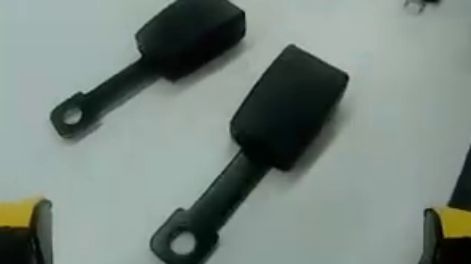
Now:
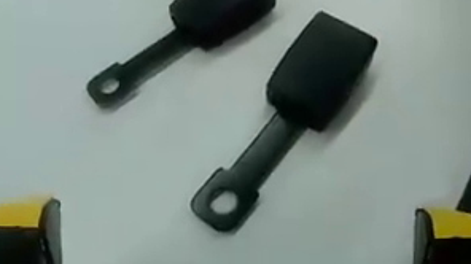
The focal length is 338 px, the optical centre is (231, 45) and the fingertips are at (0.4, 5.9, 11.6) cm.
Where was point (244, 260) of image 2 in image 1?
out of view
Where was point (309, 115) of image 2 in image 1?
[274, 155]
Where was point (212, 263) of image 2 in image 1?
out of view
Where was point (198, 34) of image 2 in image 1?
[163, 65]
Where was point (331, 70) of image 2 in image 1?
[299, 107]
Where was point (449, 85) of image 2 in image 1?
[425, 118]
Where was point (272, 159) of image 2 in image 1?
[235, 199]
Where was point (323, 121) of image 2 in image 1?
[289, 160]
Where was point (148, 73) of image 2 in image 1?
[112, 104]
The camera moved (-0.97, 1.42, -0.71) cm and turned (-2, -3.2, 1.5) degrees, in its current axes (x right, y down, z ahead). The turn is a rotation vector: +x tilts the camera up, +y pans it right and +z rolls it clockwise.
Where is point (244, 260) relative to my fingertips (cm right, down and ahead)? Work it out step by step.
Same point in image 1: out of view, so can't triangulate
Depth by eye ≈ 14.6 cm
Right of the camera ≈ 0.6 cm
Down from the camera ≈ 10.8 cm
From the fingertips = (right, down, depth) − fingertips = (0.6, 10.8, 14.6) − (0.4, 5.9, 11.6) = (0.2, 4.9, 3.0) cm
Is that point where the fingertips would close? no
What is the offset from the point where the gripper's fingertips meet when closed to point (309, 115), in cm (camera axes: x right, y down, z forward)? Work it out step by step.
Same point in image 1: (274, 155)
Lens distortion: small
Corrected for the turn = (274, 155) rotated by (2, 3.2, -1.5) degrees = (295, 142)
Shift in y = 142 − 115 = 27 px
Pixels from centre = 142 − 45 = 97 px
Depth = (focal length × move down − pixels from centre × move ahead) ÷ shift = (338 × 1.42 − 97 × (-0.71)) ÷ 27 = (479.96 − (-68.87)) ÷ 27 = 548.83 ÷ 27 = 20.3 cm
Right of the camera ≈ 4.8 cm
Down from the camera ≈ 4.3 cm
From the fingertips = (right, down, depth) − fingertips = (4.8, 4.3, 20.3) − (0.4, 5.9, 11.6) = (4.4, -1.6, 8.7) cm
Is that point where the fingertips would close? no
